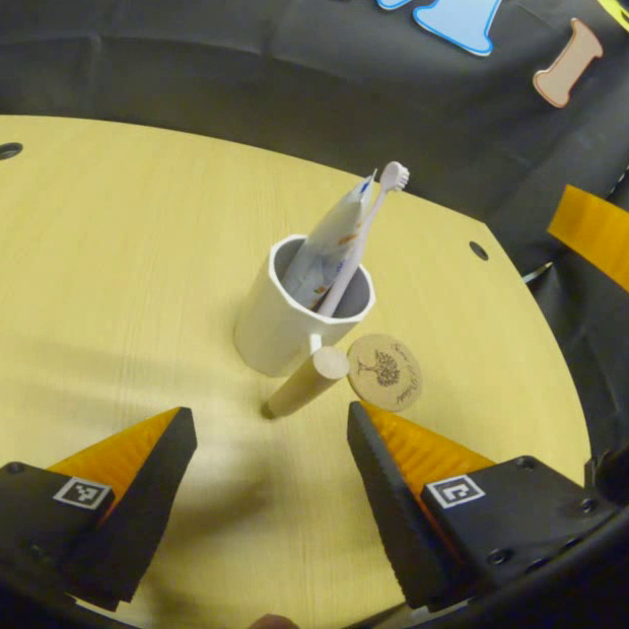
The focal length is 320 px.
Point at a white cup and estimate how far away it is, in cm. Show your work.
Pixel: (280, 333)
Edge pixels: (251, 288), (344, 335)
Size in pixels = sqrt((344 - 251)**2 + (335 - 288)**2) = 104 px
True size ~ 7.6 cm
Depth = focal length * true size / size in pixels = 320 * 7.6 / 104 = 23.4 cm
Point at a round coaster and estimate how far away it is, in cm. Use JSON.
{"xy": [383, 373], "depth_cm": 32.3}
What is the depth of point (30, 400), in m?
0.183
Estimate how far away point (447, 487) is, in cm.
6.3
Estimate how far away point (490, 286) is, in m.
0.543
